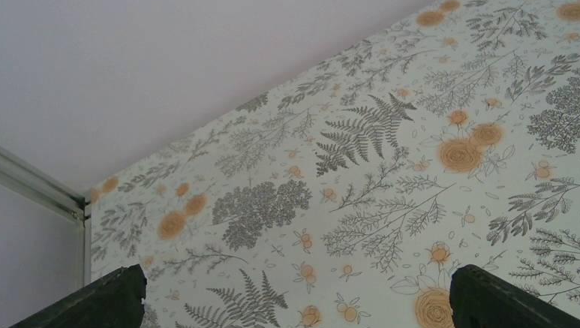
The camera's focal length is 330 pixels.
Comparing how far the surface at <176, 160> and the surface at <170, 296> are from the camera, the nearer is the surface at <170, 296>.
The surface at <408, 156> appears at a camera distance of 382 mm.
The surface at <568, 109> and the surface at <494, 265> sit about 205 mm from each other.
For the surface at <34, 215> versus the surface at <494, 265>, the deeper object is the surface at <34, 215>.
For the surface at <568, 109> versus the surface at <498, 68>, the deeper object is the surface at <498, 68>.
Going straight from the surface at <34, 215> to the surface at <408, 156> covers 516 mm.
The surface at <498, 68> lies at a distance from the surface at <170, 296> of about 491 mm.
